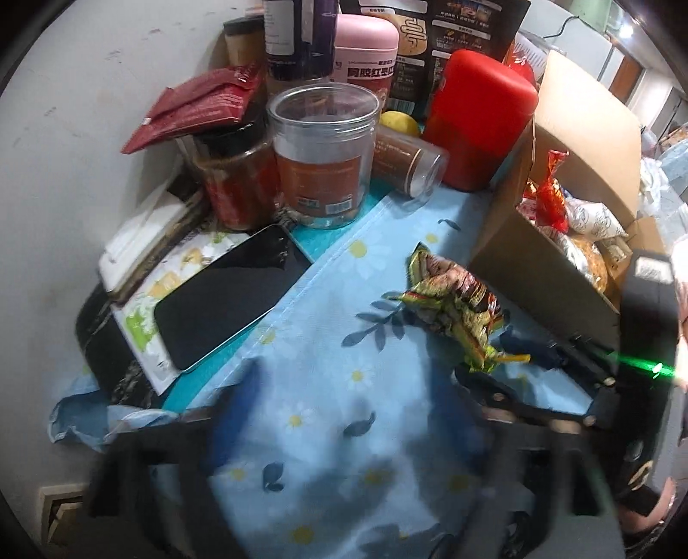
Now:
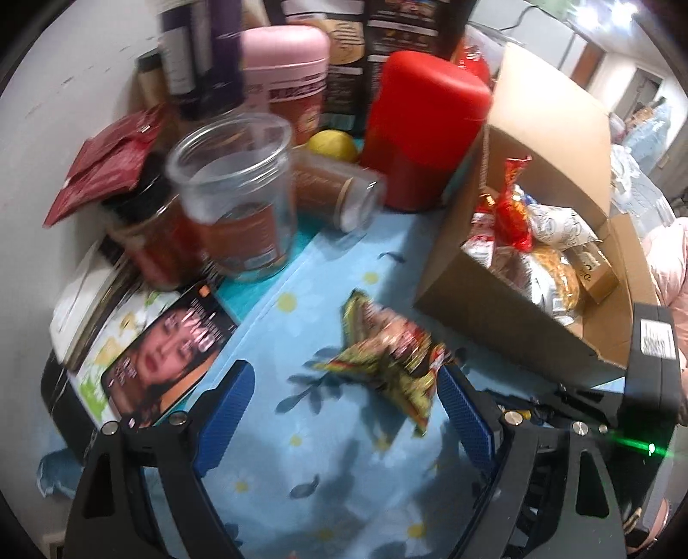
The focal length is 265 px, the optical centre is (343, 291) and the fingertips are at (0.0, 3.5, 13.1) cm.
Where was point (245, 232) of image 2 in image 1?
[333, 176]
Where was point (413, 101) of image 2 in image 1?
[475, 93]
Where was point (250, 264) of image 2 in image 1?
[329, 209]
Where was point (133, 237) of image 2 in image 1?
[218, 170]
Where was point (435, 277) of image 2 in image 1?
[491, 236]
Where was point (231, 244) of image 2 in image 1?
[319, 185]
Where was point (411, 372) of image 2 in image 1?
[474, 307]
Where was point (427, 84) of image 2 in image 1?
[484, 79]
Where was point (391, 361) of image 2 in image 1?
[456, 297]
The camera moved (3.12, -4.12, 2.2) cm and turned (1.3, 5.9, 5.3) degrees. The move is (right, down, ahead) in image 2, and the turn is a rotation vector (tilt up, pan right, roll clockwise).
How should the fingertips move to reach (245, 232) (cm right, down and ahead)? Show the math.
Match in image 1: (333, 176)
Lens distortion: too large to triangulate
Estimated depth ≈ 17.1 cm
Right of the camera ≈ -6.8 cm
Down from the camera ≈ -4.0 cm
From the fingertips = (right, down, depth) - fingertips = (-6.8, -4.0, 17.1) - (0.0, 3.5, 13.1) = (-6.8, -7.5, 4.0) cm
If I closed now, would that point be between the fingertips? no
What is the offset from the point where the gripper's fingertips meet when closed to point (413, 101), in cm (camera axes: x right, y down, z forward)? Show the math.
Match in image 1: (475, 93)
Lens distortion: too large to triangulate
Estimated depth ≈ 16.3 cm
Right of the camera ≈ 5.5 cm
Down from the camera ≈ -14.8 cm
From the fingertips = (right, down, depth) - fingertips = (5.5, -14.8, 16.3) - (0.0, 3.5, 13.1) = (5.5, -18.3, 3.2) cm
If I closed now, would that point be between the fingertips? no
